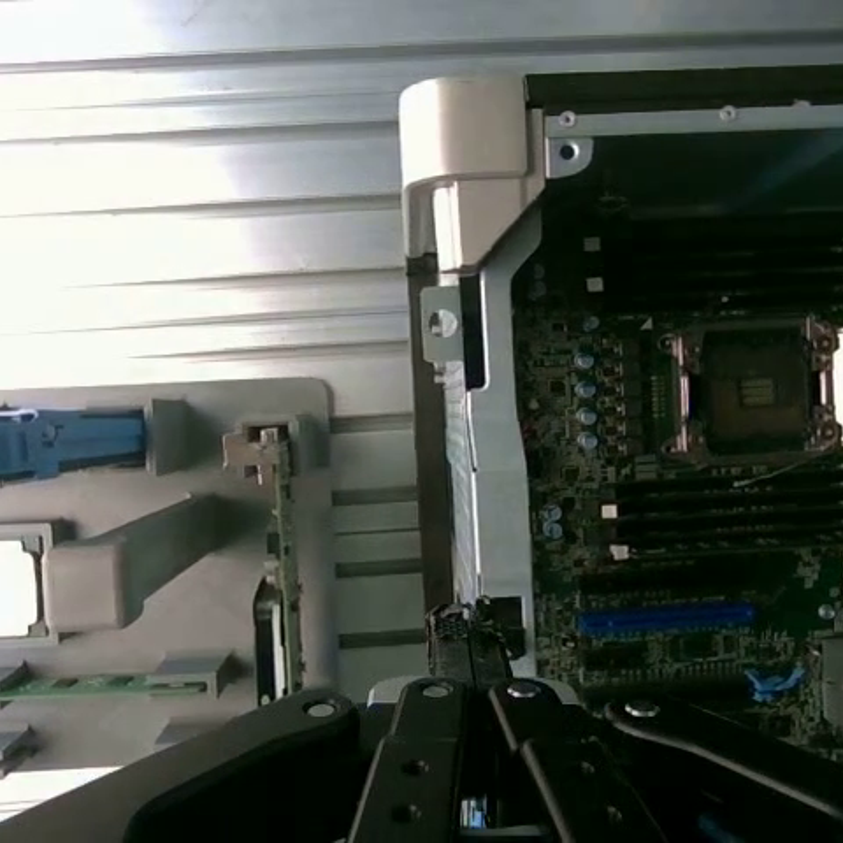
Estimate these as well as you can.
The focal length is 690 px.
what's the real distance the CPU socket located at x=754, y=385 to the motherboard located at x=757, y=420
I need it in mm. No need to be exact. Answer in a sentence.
The Euclidean distance from the CPU socket located at x=754, y=385 to the motherboard located at x=757, y=420 measures 19 mm.
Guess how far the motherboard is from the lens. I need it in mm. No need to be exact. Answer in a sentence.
From the viewpoint of this photo, the motherboard is 362 mm away.
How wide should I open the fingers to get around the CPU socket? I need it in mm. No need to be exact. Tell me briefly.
For the CPU socket, the width is 83 mm.
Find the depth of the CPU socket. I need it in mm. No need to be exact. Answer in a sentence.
The camera is separated from the CPU socket by 362 mm.
